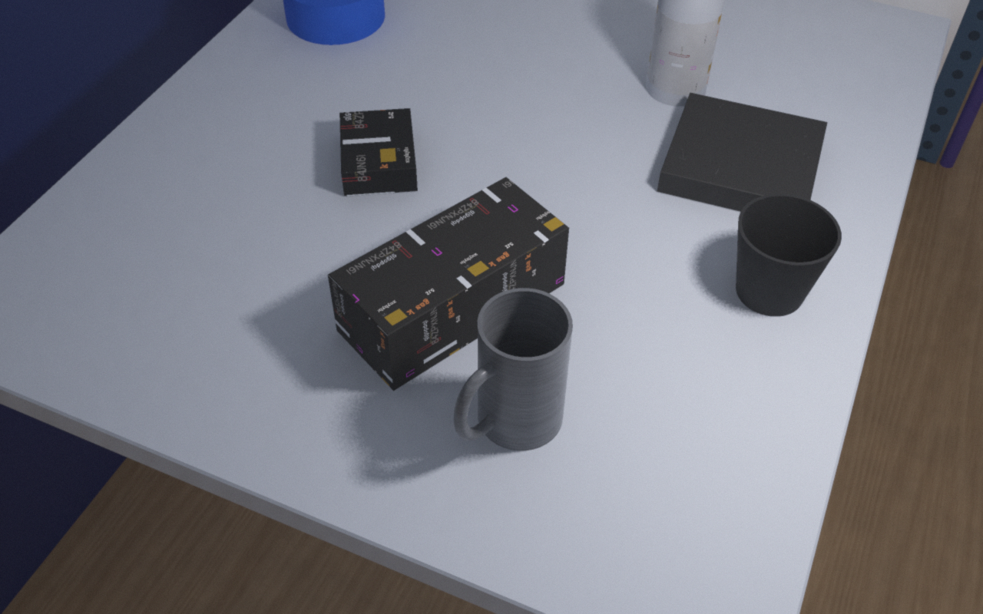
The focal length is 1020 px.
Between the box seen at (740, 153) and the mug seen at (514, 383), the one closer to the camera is the mug.
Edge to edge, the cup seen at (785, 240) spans 80 mm.
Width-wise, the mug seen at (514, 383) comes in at 67 mm.
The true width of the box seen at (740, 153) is 138 mm.
